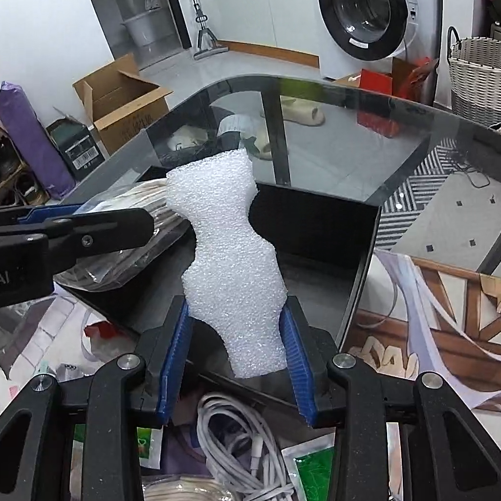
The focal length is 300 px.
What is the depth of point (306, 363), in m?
0.078
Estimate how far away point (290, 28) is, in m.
1.398
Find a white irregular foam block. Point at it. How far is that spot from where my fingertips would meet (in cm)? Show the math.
Where the fingertips would meet: pixel (237, 314), depth ≈ 12.9 cm
White irregular foam block: pixel (230, 264), depth ≈ 11.1 cm
Forward = object depth - fingertip depth = 11.1 - 12.9 = -1.8 cm
Right of the fingertips ≈ -0.3 cm
Down from the fingertips ≈ -2.4 cm
Straight-line distance = √(forward² + right² + down²) = √((-1.8)² + (-0.3)² + (-2.4)²) = 3.0 cm
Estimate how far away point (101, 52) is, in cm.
116.4
